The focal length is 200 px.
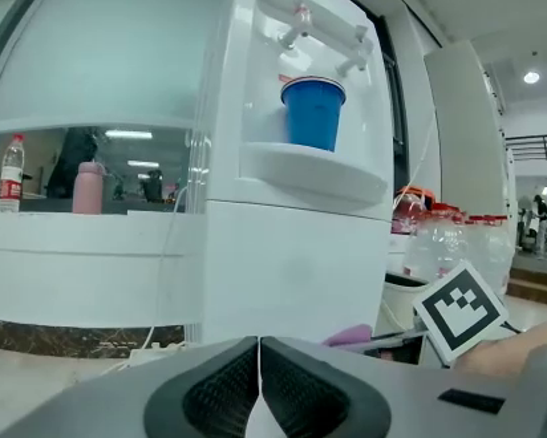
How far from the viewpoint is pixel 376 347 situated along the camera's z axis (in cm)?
17.0

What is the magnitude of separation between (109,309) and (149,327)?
109mm

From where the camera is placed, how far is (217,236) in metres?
0.177

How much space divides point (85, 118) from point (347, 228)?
39.09 inches

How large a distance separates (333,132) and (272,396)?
23.2 cm

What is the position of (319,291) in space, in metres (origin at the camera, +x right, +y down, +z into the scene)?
(0.057, 0.087, 0.231)

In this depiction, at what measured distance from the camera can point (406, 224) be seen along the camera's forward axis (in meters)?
1.087

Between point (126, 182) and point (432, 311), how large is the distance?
96.5 centimetres

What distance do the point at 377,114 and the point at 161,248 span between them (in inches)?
20.66

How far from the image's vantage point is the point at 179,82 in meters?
0.755

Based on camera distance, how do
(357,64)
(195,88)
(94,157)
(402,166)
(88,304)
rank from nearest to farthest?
(357,64)
(88,304)
(94,157)
(195,88)
(402,166)

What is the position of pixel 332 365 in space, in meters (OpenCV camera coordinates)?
(0.026, 0.060, 0.069)

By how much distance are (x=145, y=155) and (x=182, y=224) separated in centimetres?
51.0

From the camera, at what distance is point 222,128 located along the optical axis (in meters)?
0.179

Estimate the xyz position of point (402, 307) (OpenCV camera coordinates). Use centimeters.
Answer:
(40.7, 26.3, 53.3)

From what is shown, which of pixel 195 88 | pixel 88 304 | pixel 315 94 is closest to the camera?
pixel 315 94

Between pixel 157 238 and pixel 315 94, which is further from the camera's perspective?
pixel 157 238

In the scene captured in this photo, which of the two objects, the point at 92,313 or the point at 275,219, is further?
the point at 92,313

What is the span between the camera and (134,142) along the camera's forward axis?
710 millimetres

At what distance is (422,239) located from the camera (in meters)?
0.786

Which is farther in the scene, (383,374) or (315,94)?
(315,94)

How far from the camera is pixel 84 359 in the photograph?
31.6 cm

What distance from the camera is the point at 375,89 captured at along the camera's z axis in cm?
32.0
